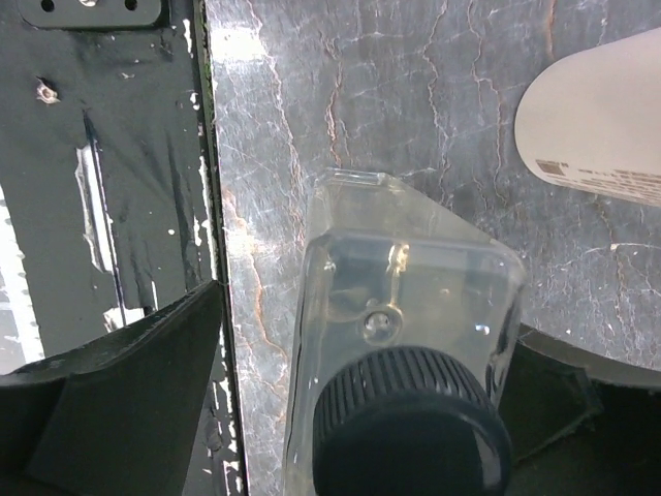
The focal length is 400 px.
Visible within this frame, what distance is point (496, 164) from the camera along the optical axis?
0.230 metres

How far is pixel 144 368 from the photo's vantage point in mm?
89

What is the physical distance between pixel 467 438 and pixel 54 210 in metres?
0.247

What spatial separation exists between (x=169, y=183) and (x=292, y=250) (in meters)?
0.079

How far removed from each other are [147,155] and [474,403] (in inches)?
8.44

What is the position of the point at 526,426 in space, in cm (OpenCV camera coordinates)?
(4.0, 3.6, 8.2)

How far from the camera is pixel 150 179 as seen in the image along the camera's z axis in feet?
0.740

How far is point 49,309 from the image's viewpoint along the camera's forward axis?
0.244 m

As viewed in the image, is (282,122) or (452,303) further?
(282,122)

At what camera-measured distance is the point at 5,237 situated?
9.10 inches

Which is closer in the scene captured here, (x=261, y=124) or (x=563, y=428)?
(x=563, y=428)

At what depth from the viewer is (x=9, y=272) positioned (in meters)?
0.238

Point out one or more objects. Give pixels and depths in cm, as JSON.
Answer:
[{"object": "cream bottle", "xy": [604, 128], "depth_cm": 15.3}]

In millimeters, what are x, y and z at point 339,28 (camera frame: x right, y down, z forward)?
(5, -115, 208)

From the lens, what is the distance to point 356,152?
22.6 centimetres

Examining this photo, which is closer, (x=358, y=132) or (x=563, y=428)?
(x=563, y=428)

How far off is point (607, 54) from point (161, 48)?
8.21 inches

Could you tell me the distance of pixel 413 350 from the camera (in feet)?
0.247
